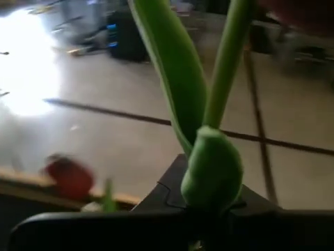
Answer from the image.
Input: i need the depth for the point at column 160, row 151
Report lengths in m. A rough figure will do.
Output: 1.82 meters
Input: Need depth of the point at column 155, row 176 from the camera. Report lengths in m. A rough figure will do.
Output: 1.63 meters
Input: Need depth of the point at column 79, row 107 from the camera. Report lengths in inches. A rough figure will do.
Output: 86 inches
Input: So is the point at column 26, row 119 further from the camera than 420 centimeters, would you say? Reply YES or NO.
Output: NO
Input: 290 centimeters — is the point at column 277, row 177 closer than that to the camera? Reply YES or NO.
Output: YES
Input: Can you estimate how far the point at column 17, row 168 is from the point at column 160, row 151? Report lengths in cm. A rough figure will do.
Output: 102 centimeters
